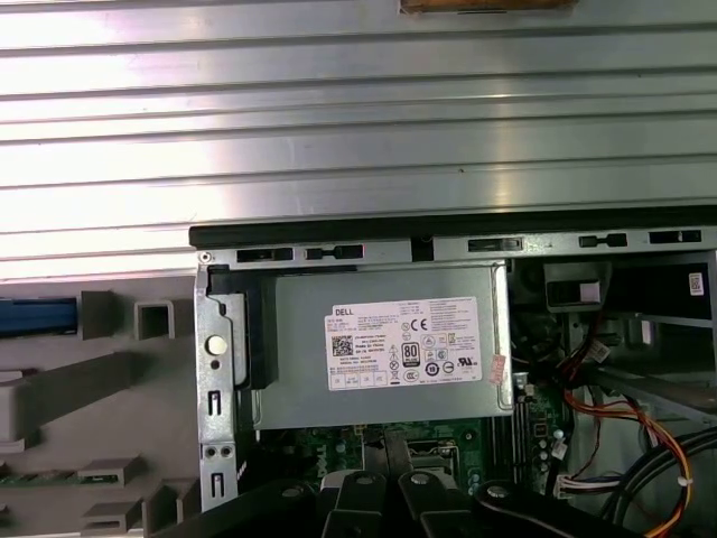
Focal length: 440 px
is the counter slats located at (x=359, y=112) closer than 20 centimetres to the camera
no
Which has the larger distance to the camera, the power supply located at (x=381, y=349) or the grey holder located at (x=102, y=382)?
grey holder
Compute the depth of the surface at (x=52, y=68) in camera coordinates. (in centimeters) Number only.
38.1
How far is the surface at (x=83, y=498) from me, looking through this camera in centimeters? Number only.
36.1
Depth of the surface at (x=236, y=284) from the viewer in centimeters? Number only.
21.0
